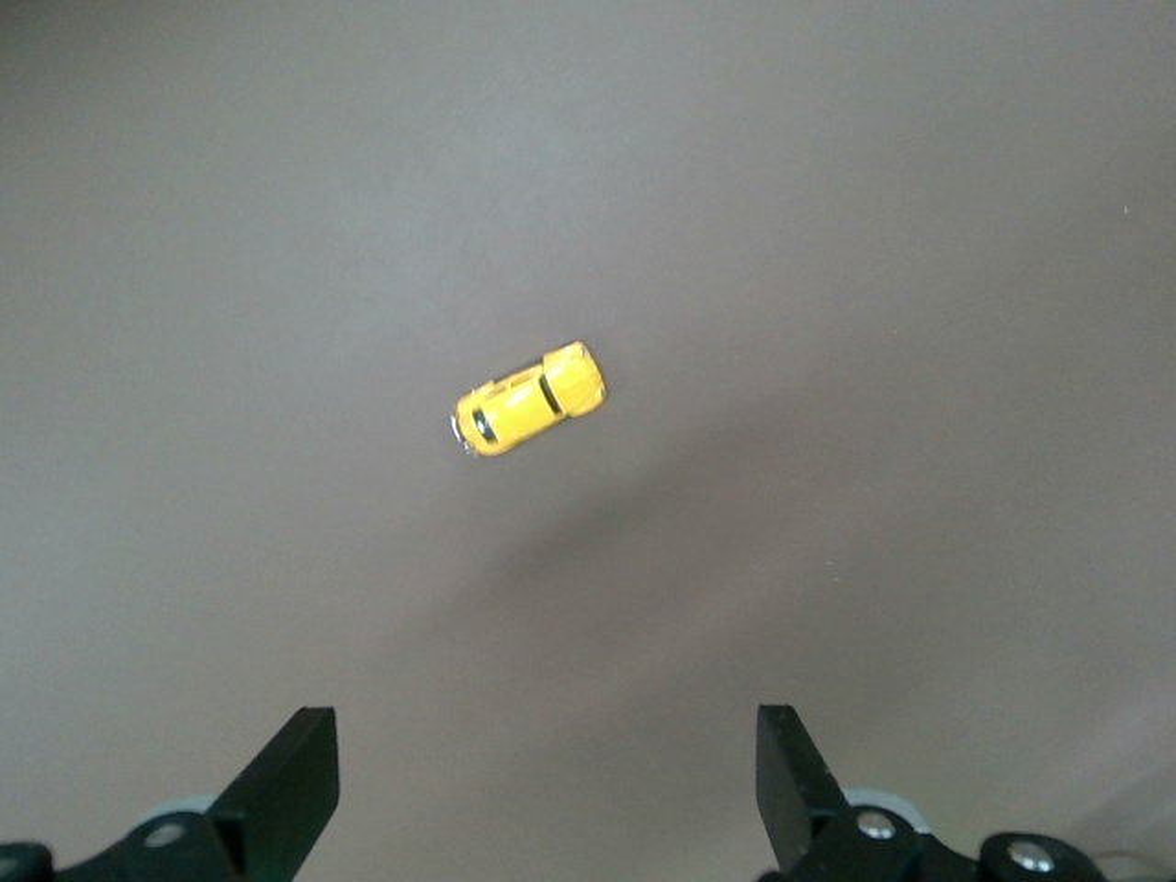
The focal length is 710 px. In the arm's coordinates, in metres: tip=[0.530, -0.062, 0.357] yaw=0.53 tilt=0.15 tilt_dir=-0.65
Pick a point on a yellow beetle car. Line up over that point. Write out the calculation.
Yellow beetle car: pixel (520, 405)
Where the gripper would land: (549, 426)
Error right in the image ≈ -0.019 m
Error up in the image ≈ 0.018 m
Image right, in the arm's axes = (cos(yaw), sin(yaw)) = (cos(0.53), sin(0.53)) = (0.863, 0.506)
Image up, in the arm's axes = (-sin(yaw), cos(yaw)) = (-0.506, 0.863)
Move = error right · image right + error up · image up = -0.019 · (0.863, 0.506) + 0.018 · (-0.506, 0.863) = (-0.026, 0.006) m
Target = tip + move = (0.530, -0.062) + (-0.026, 0.006) = (0.504, -0.056) m
Length of the move = √((-0.026)² + 0.006²) = 0.027 m
Lined up already (within 0.02 m)? 0.027 ≥ 0.02, so no
